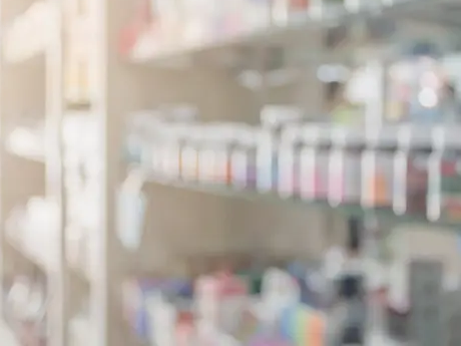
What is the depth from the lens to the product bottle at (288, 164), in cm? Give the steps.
Opposite edges: (291, 123), (282, 197)
Real size across the view ≈ 11.8 cm
Size in the image = √((291 − 282)² + (197 − 123)²) = 75 px
Focal length ≈ 860 px
Distance from the camera = focal length × real size / size in the image = 860 × 11.8 / 75 = 135.3 cm
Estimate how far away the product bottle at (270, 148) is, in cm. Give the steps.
Opposite edges: (278, 105), (269, 191)
Real size across the view ≈ 14.6 cm
Size in the image = √((278 − 269)² + (191 − 105)²) = 86 px
Distance from the camera = focal length × real size / size in the image = 860 × 14.6 / 86 = 146.0 cm
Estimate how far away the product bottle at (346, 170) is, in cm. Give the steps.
Opposite edges: (338, 125), (338, 204)
Real size across the view ≈ 11.1 cm
Size in the image = 204 − 125 = 79 px
Distance from the camera = focal length × real size / size in the image = 860 × 11.1 / 79 = 120.8 cm
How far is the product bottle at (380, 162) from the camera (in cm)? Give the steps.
Opposite edges: (379, 126), (373, 207)
Real size across the view ≈ 10.6 cm
Size in the image = √((379 − 373)² + (207 − 126)²) = 81 px
Distance from the camera = focal length × real size / size in the image = 860 × 10.6 / 81 = 112.5 cm
